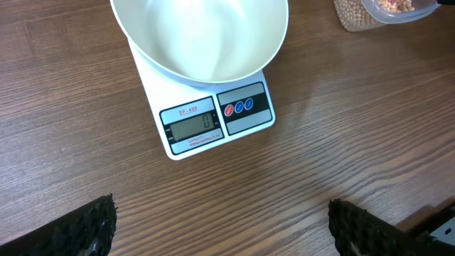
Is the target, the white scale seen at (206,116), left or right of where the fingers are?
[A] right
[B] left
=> B
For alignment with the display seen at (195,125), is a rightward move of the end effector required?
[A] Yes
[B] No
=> B
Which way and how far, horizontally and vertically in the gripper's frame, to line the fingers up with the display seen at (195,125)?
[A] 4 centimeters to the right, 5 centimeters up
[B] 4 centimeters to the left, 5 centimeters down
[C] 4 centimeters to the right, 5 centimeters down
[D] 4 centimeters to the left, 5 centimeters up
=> B
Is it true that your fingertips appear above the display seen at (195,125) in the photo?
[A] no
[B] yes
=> A
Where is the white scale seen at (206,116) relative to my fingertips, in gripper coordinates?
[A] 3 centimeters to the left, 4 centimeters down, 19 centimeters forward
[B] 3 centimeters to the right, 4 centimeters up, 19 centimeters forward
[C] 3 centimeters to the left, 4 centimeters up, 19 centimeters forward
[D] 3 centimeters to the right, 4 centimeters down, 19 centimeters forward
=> A
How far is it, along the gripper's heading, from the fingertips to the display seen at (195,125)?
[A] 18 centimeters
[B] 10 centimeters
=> A
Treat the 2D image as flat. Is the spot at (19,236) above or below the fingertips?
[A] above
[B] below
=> B
